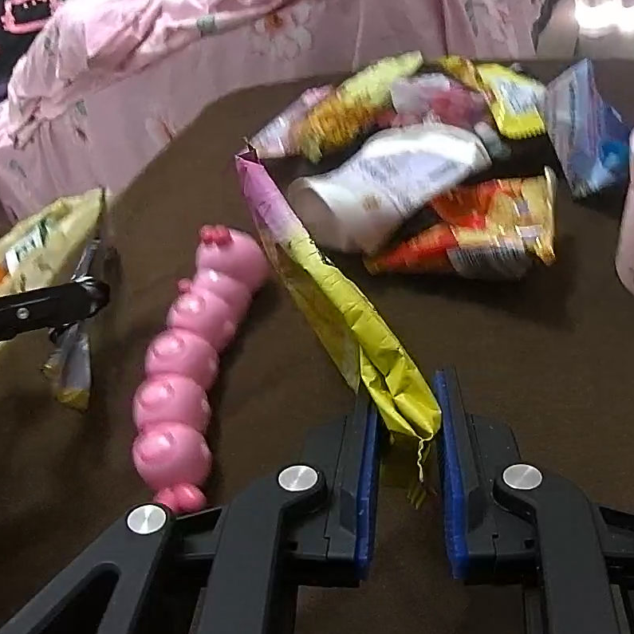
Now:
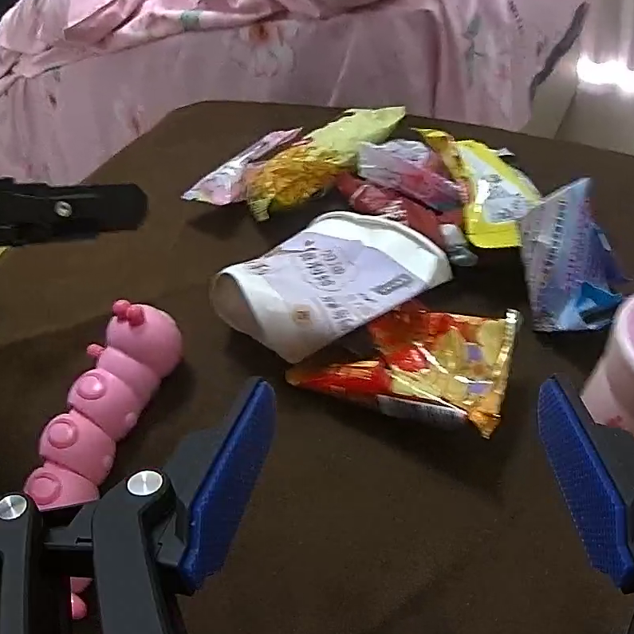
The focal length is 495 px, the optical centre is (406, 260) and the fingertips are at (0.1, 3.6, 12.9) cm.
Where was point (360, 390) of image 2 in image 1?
[431, 252]
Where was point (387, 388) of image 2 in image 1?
[454, 243]
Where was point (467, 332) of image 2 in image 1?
[513, 191]
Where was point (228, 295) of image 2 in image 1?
[306, 206]
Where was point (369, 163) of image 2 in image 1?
[400, 97]
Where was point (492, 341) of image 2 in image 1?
[535, 197]
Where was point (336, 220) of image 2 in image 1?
[383, 138]
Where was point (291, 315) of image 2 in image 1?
[362, 204]
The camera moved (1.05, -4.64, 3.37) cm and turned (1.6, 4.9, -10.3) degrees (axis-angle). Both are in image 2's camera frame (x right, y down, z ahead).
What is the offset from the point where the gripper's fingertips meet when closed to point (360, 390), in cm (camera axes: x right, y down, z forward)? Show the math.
In image 1: (431, 252)
Lens distortion: small
Corrected for the turn = (431, 252) rotated by (-1.6, -4.9, 10.3) degrees = (389, 267)
Disparity in y = 267 - 390 = -123 px
Pixels from centre = 267 - 260 = 7 px
Depth = (focal length · move down - pixels from centre · move ahead) / disparity = (495 · (-4.64) - 7 · 3.37) / (-123) = (-2296.8 - 23.59) / (-123) = -2320.39 / (-123) = 18.9 cm
Right of the camera = (x - centre x) · depth / focal length = (360 - 406) · 18.9 / 495 = -1.8 cm
Down from the camera = (y - centre y) · depth / focal length = (390 - 260) · 18.9 / 495 = 5.0 cm
Offset = (right, down, depth) - fingertips = (-1.8, 5.0, 18.9) - (0.1, 3.6, 12.9) = (-1.9, 1.4, 6.0) cm
Between the fingers? no
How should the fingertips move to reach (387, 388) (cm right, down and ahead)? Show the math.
In image 1: (454, 243)
Lens distortion: small
Corrected for the turn = (454, 243) rotated by (-1.6, -4.9, 10.3) degrees = (413, 262)
Disparity in y = 262 - 388 = -126 px
Pixels from centre = 262 - 260 = 2 px
Depth = (focal length · move down - pixels from centre · move ahead) / disparity = (495 · (-4.64) - 2 · 3.37) / (-126) = (-2296.8 - 6.74) / (-126) = -2303.54 / (-126) = 18.3 cm
Right of the camera ≈ -0.7 cm
Down from the camera ≈ 4.9 cm
Offset = (right, down, depth) - fingertips = (-0.7, 4.9, 18.3) - (0.1, 3.6, 12.9) = (-0.8, 1.3, 5.4) cm
Between the fingers? no
